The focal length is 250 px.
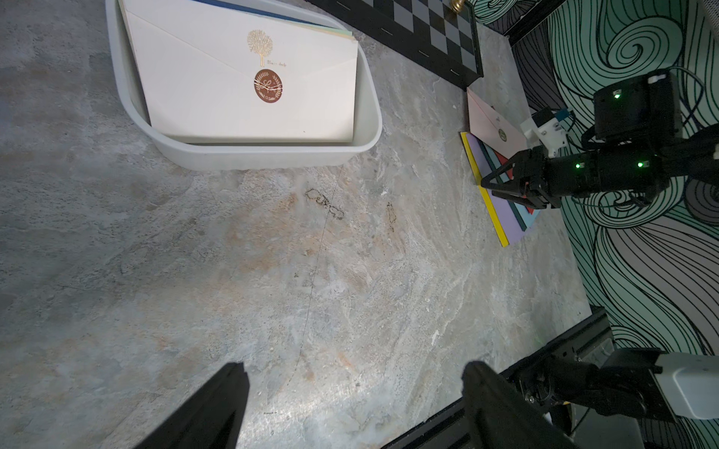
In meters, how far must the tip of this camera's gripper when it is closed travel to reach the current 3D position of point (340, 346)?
0.21

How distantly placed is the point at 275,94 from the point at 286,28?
5.9cm

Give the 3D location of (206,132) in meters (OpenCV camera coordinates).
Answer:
(-0.148, -0.090, 0.252)

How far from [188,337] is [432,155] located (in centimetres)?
41.3

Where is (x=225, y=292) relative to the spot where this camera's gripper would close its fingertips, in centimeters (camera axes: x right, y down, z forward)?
(-12.7, 0.9, 15.2)

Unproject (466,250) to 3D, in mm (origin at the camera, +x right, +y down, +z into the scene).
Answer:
(189, 35, 427)

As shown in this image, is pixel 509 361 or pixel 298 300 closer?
pixel 298 300

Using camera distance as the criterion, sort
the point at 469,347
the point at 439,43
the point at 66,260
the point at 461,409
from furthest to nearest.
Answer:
1. the point at 439,43
2. the point at 469,347
3. the point at 461,409
4. the point at 66,260

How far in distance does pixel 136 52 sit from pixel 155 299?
0.643 feet

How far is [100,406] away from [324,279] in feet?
0.67

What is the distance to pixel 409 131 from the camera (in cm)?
42.4

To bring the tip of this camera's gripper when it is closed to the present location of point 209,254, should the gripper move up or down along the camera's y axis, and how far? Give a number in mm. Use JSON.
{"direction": "up", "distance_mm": 27}

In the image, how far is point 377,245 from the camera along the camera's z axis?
13.57 inches

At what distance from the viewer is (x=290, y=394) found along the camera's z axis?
0.840ft

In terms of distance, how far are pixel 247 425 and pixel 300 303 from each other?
11.2 cm

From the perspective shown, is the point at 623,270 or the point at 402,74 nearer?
the point at 402,74

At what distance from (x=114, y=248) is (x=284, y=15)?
0.858 ft

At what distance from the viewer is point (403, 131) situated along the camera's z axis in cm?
41.7

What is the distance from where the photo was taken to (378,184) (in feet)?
1.21

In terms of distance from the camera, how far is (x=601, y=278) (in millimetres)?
621

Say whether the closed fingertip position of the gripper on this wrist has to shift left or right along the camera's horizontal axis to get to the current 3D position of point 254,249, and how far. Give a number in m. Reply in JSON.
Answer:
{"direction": "left", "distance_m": 0.107}

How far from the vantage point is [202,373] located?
0.23 m

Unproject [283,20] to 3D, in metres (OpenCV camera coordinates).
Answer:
(-0.072, -0.198, 0.254)

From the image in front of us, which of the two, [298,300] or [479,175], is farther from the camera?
[479,175]

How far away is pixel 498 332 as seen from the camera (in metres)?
0.42

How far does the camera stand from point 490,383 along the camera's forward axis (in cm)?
7.8

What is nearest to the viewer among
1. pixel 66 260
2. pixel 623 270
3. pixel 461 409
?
pixel 66 260
